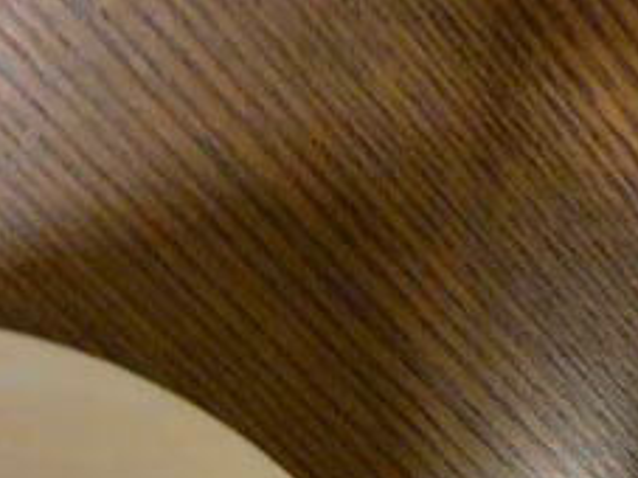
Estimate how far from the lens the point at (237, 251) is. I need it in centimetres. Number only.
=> 8.9
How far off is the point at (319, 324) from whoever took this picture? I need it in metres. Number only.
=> 0.089
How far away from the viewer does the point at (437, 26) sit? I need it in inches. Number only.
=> 3.0
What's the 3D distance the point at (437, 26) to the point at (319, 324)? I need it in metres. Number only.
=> 0.030
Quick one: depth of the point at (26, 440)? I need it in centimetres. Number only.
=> 7.0
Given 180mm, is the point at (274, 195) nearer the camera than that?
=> yep
